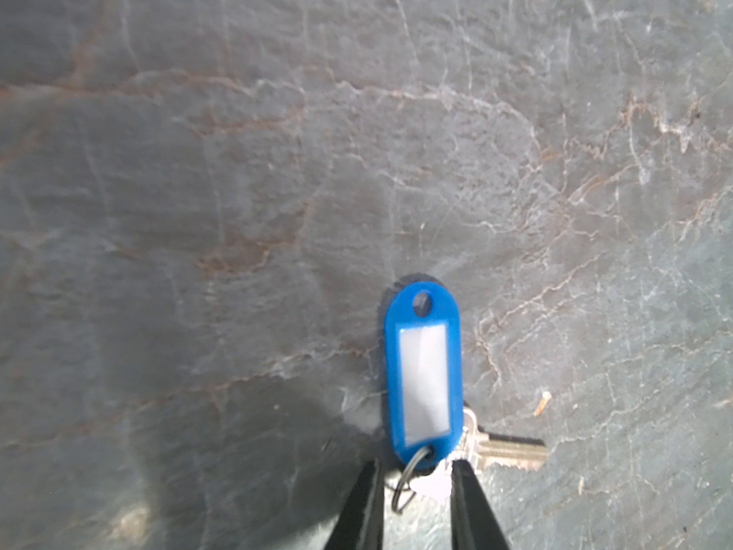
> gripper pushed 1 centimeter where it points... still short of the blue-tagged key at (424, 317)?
Yes
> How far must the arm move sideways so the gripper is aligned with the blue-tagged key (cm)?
Right by 0.4 centimeters
